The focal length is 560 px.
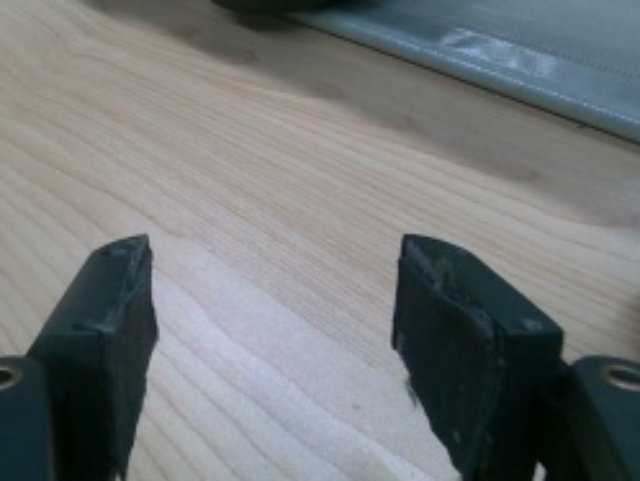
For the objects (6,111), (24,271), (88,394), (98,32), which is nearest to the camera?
(88,394)

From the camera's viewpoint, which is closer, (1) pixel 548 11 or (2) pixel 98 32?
(1) pixel 548 11

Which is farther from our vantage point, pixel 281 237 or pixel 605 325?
pixel 281 237

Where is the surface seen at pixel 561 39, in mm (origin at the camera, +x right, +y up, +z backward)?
(97, 82, -248)

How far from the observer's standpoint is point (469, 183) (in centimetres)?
21.1

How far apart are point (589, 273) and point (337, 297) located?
0.077 m

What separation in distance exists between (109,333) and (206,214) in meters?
0.143

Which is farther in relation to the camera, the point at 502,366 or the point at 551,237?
the point at 551,237

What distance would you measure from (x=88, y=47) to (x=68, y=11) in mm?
44

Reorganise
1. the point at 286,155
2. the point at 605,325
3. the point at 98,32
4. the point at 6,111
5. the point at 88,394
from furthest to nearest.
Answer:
the point at 98,32
the point at 6,111
the point at 286,155
the point at 605,325
the point at 88,394

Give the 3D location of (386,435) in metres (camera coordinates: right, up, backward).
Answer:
(0.018, -0.054, -0.158)

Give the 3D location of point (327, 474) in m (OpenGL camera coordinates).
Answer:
(0.002, -0.063, -0.152)

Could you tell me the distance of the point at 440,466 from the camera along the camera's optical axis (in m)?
0.153

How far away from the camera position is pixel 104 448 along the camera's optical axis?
0.232 feet

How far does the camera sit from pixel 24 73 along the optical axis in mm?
272

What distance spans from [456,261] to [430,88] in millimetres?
166

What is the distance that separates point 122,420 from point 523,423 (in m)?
0.054

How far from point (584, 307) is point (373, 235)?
0.218 feet

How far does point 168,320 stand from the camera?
18.2 cm

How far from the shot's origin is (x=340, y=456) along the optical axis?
0.155 m

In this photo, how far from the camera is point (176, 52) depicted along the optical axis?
272 millimetres

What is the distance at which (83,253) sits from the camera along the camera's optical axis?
0.200m

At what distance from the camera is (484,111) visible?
0.765 ft
